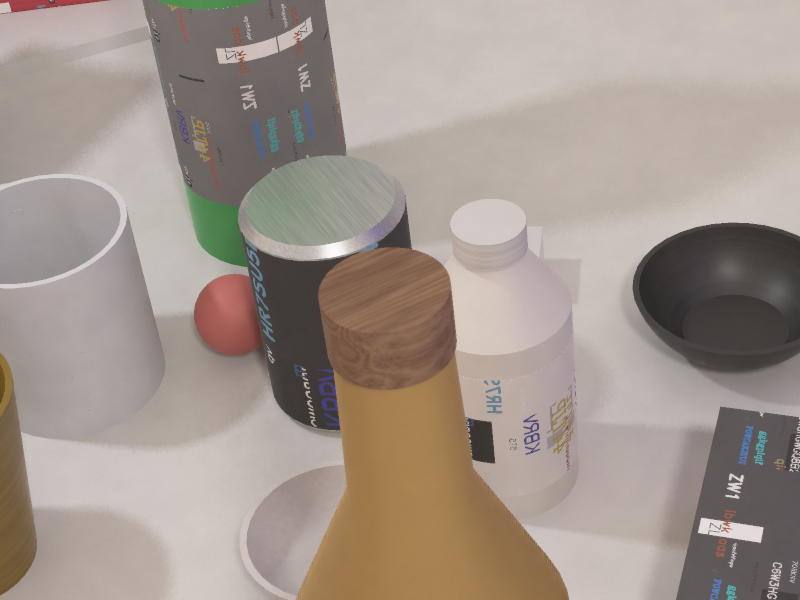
distance the spot at pixel <486, 391> and the bowl at pixel <724, 294>
Report lengths in metres.

0.19

In this picture, how far from the camera is the ball at pixel <228, 315>, in metres?

0.79

the depth at the bowl at pixel <724, 294>, in metres?

0.81

What distance is there between the mug at pixel <78, 316> and the ball at pixel <228, 315>, in metres?

0.08

State how much farther from the camera the spot at pixel <67, 58> is than the spot at pixel <230, 350>. Report lengths in metres.

0.25

If you stretched a string from the spot at pixel <233, 323> straight to the bottle at pixel <513, 359>, how long would it be, in metres?

0.18

